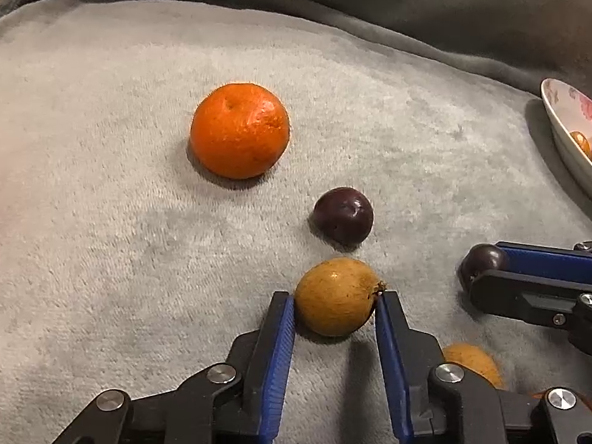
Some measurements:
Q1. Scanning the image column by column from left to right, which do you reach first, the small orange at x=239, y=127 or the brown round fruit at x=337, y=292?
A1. the small orange

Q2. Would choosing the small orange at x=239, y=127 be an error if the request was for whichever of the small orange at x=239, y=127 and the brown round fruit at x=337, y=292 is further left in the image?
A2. no

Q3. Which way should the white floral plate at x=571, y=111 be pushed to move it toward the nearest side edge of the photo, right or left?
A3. right

